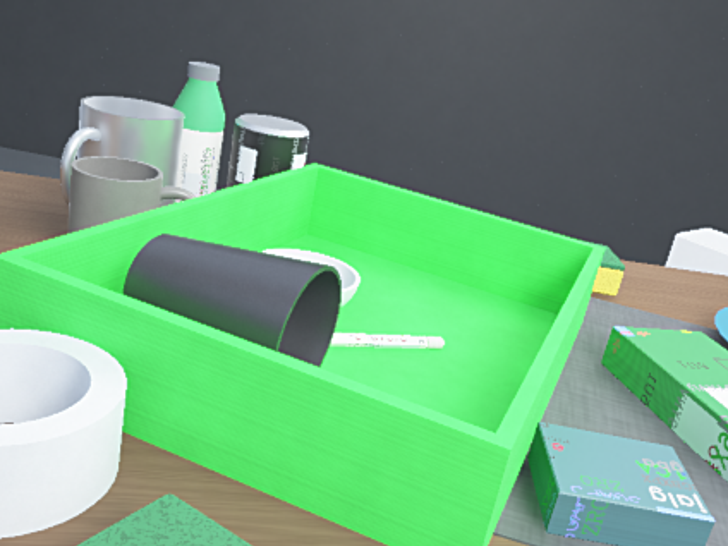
Prompt: depth of the cup @ x=241, y=292
Tell me briefly.
Response: The distance from the camera to the cup @ x=241, y=292 is 45.5 cm.

Prompt: depth of the pencil @ x=387, y=340
Tell me briefly.
Response: The distance from the camera to the pencil @ x=387, y=340 is 58.5 cm.

Prompt: depth of the box @ x=617, y=491
Tell me briefly.
Response: The distance from the camera to the box @ x=617, y=491 is 41.7 cm.

Prompt: depth of the spot at pixel x=412, y=534
Tell me briefly.
Response: The distance from the camera to the spot at pixel x=412, y=534 is 37.9 cm.

Prompt: depth of the spot at pixel x=339, y=457
Tell me briefly.
Response: The distance from the camera to the spot at pixel x=339, y=457 is 38.5 cm.

